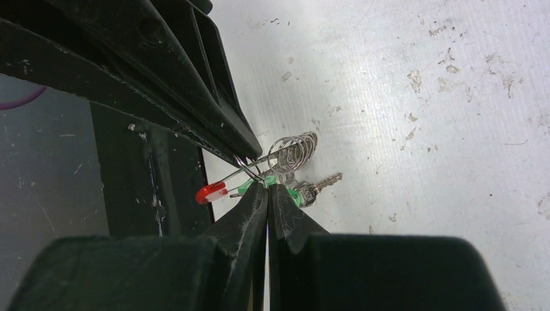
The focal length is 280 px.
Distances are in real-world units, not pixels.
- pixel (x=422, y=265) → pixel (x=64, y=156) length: 43.2 cm.
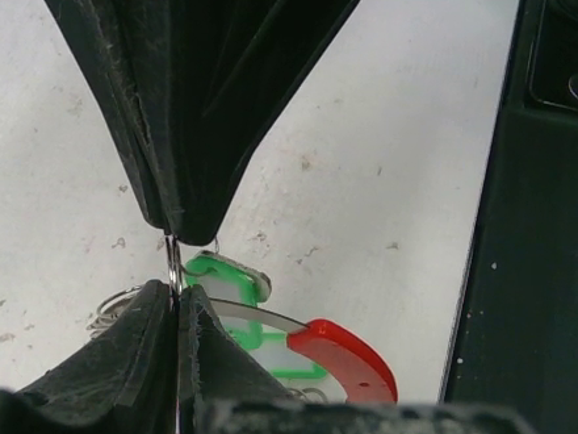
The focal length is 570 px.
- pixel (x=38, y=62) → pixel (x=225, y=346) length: 35.2 cm.
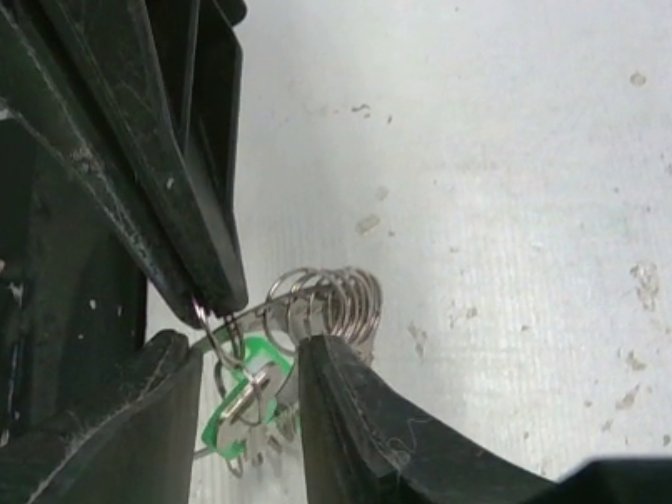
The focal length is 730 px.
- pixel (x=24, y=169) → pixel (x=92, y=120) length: 25.9 cm.
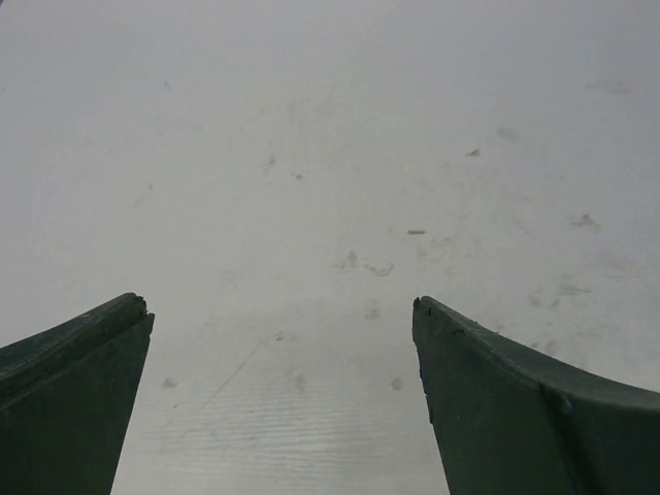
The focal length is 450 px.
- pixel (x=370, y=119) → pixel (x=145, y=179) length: 19.1 cm.
